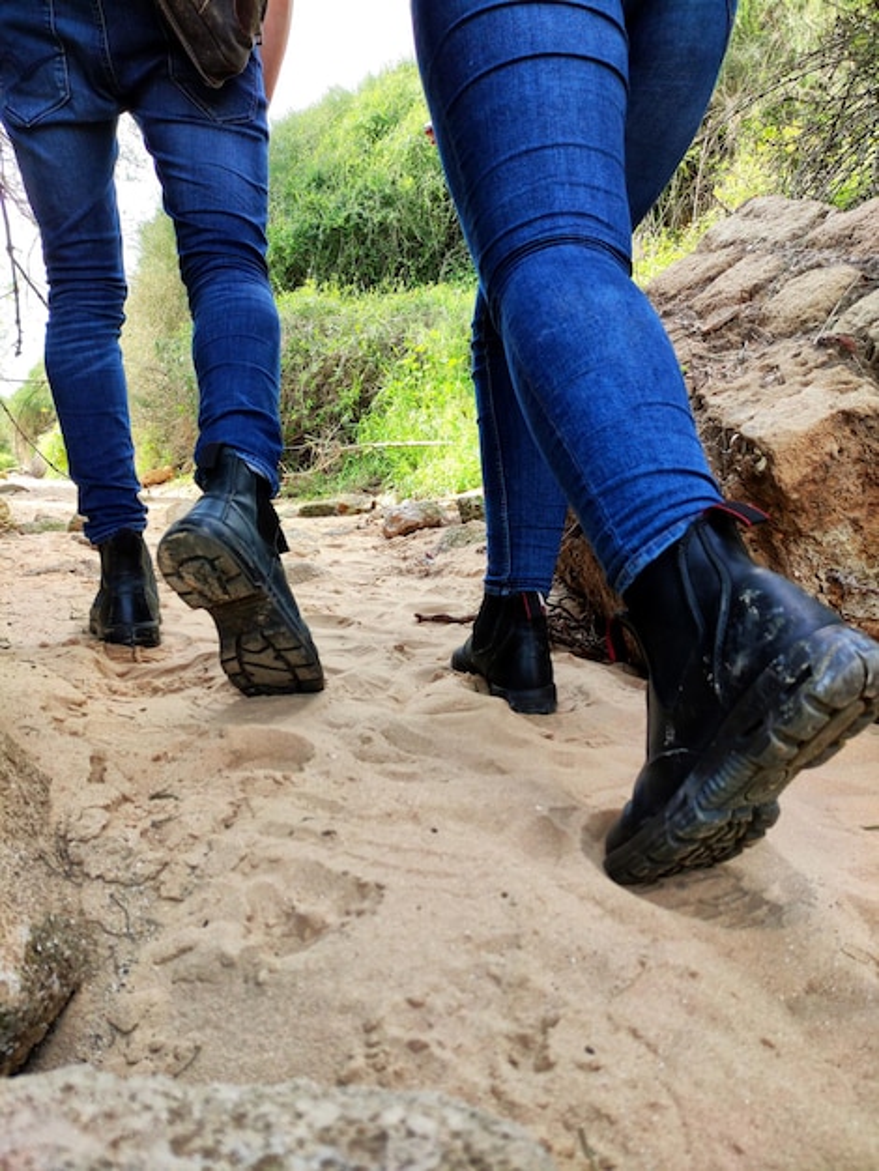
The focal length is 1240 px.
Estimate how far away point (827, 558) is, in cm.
159.6
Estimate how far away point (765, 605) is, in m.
1.145
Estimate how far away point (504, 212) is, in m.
1.233
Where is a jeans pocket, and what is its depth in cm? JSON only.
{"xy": [221, 98], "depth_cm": 150.1}
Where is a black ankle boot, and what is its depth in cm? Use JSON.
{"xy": [242, 580], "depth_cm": 140.3}
